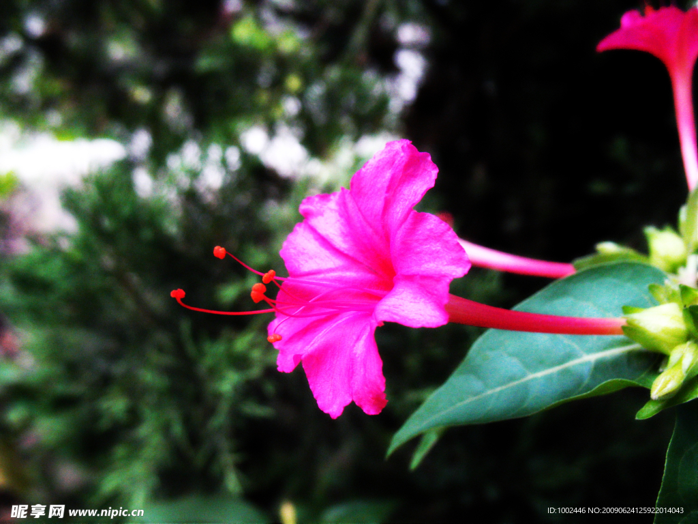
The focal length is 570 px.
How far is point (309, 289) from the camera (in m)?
0.08
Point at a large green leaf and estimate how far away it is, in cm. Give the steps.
Location: (545, 356)
Edge pixels: (390, 446), (664, 277)
Size in pixels = √((664 - 390)² + (446 - 277)²) = 322 px
Actual size ≈ 4.3 cm
Distance from the camera = focal length × actual size / size in pixels = 570 × 4.3 / 322 = 7.6 cm
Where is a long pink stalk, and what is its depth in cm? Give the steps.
Location: (527, 320)
Edge pixels: (446, 310), (621, 329)
Size in pixels = √((621 - 446)² + (329 - 310)²) = 176 px
Actual size ≈ 2.2 cm
Distance from the camera = focal length × actual size / size in pixels = 570 × 2.2 / 176 = 7.1 cm
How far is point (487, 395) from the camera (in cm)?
7.5
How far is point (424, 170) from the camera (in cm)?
6.7
